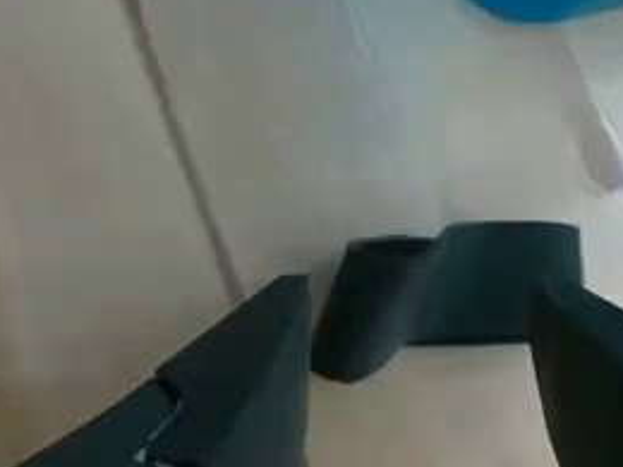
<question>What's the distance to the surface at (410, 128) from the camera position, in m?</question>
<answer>around 0.147 m</answer>
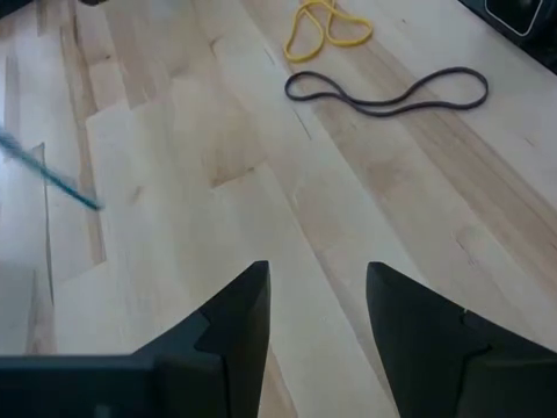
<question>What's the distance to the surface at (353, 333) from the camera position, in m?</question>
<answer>around 0.195 m</answer>
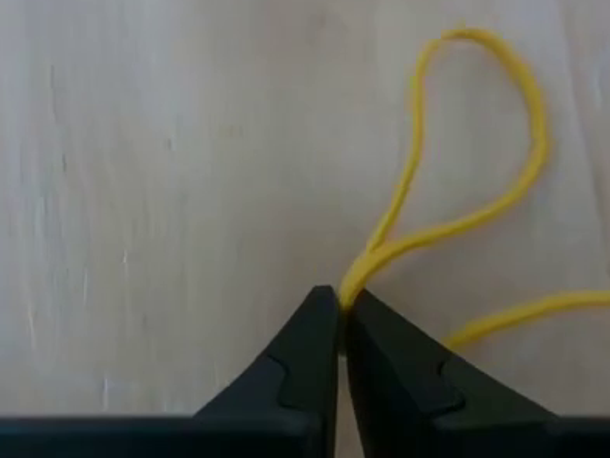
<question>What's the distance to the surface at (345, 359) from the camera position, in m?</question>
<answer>around 0.096 m</answer>
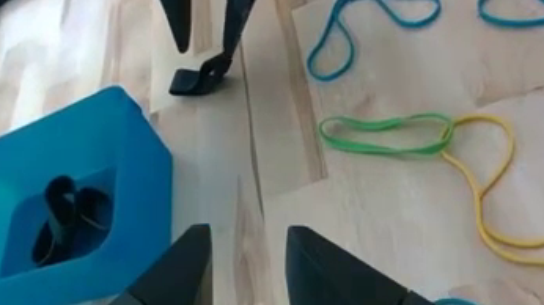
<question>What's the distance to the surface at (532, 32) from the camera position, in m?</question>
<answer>around 0.304 m</answer>
